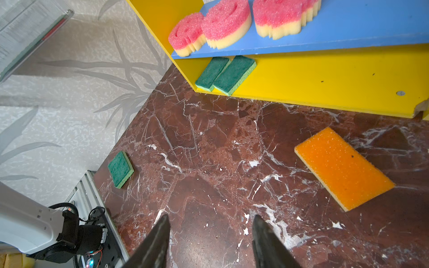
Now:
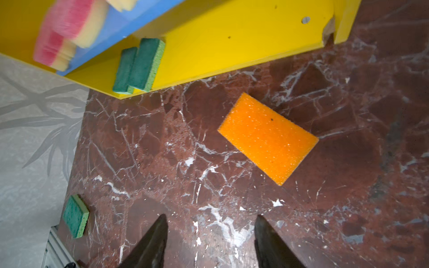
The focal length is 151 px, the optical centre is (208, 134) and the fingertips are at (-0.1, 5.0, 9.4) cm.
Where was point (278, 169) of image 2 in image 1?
[349, 197]
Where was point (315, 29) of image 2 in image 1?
[409, 103]
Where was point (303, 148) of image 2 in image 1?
[379, 188]
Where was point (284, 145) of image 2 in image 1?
[360, 179]
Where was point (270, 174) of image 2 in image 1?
[339, 198]
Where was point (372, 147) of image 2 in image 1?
out of view
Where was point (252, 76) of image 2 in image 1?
[335, 118]
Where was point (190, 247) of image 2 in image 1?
[236, 233]
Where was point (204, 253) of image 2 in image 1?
[249, 243]
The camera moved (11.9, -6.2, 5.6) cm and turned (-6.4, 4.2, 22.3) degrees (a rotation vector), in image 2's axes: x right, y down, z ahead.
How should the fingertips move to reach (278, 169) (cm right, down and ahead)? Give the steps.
In image 1: (349, 197)
Lens distortion: small
Corrected for the turn = (349, 197) rotated by (6.4, -4.2, -22.3) degrees = (336, 125)
Disparity in x = 336 - 278 = 58 px
Pixels from centre = 336 - 208 = 128 px
Depth = (focal length * move right - pixels from centre * move ahead) / disparity = (151 * 11.9 - 128 * 5.6) / 58 = (1796.9 - 716.8) / 58 = 1080.1 / 58 = 18.6 cm
Right of the camera: about 8.6 cm
Down from the camera: about 4.0 cm
Offset = (right, down, depth) - fingertips = (8.6, 4.0, 18.6) - (-0.1, 5.0, 9.4) = (8.7, -1.0, 9.2) cm
Would the fingertips close on that exact spot? no
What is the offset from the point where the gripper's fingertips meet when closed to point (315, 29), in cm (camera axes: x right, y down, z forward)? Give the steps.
In image 1: (409, 103)
Lens distortion: small
Corrected for the turn = (409, 103) rotated by (6.4, -4.2, -22.3) degrees = (363, 18)
Disparity in x = 363 - 315 = 48 px
Pixels from centre = 363 - 208 = 155 px
Depth = (focal length * move right - pixels from centre * move ahead) / disparity = (151 * 11.9 - 155 * 5.6) / 48 = (1796.9 - 868) / 48 = 928.9 / 48 = 19.4 cm
Right of the camera: about 13.8 cm
Down from the camera: about -12.8 cm
Offset = (right, down, depth) - fingertips = (13.8, -12.8, 19.4) - (-0.1, 5.0, 9.4) = (13.9, -17.8, 10.0) cm
Would the fingertips close on that exact spot? no
